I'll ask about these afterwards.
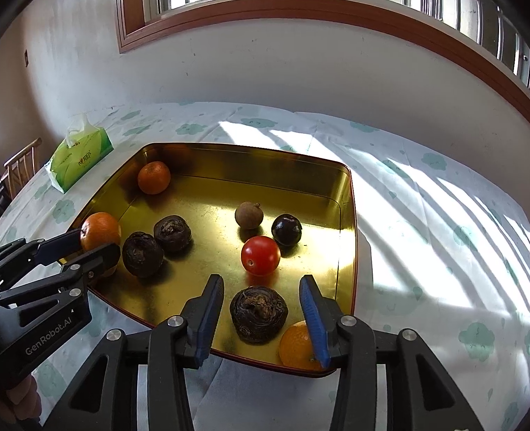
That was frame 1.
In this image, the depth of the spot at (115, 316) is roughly 5.3 in.
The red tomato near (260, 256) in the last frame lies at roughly 6.0 in from the camera.
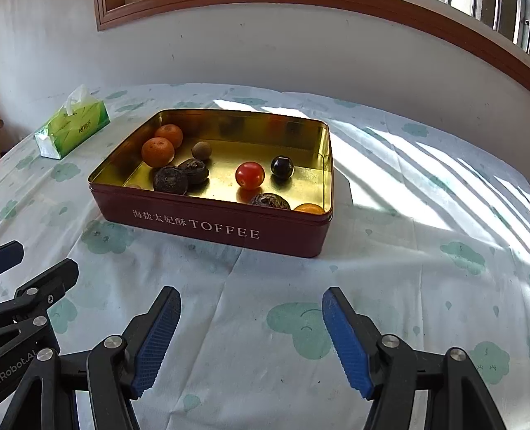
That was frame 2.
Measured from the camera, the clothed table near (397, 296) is 7.5 in away.
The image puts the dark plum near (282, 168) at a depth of 11.2 in.
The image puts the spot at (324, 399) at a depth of 5.3 in.
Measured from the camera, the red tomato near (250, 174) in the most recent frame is 10.4 in away.
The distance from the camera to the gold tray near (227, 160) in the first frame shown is 8.9 in.
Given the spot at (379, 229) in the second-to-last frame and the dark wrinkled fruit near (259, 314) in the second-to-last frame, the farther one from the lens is the spot at (379, 229) in the second-to-last frame.
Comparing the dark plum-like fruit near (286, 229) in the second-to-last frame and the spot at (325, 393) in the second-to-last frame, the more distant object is the dark plum-like fruit near (286, 229) in the second-to-last frame.
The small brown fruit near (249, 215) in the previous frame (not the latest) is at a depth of 7.4 in.
